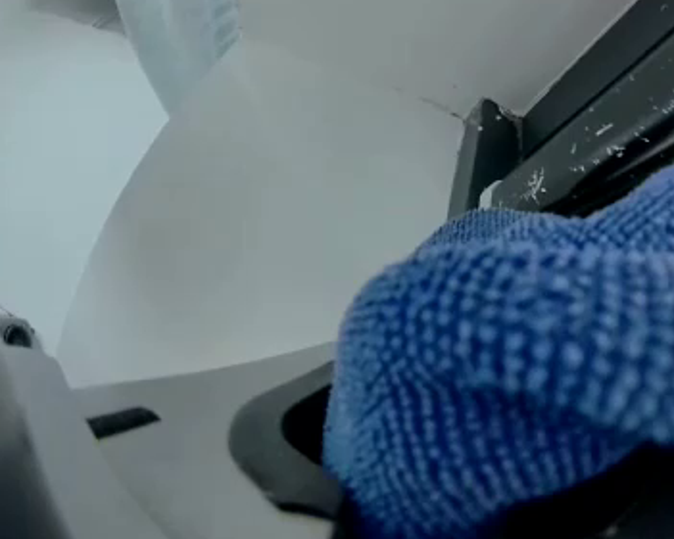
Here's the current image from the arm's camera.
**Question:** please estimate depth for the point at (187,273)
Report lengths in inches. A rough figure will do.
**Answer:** 9 in

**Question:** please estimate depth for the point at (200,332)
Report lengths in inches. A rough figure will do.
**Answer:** 9 in

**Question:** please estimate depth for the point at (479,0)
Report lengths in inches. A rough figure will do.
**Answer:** 5 in

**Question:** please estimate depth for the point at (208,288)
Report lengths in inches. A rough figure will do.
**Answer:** 9 in

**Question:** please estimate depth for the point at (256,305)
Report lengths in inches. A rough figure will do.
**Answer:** 9 in

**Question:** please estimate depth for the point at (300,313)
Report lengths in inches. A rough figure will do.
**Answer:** 9 in

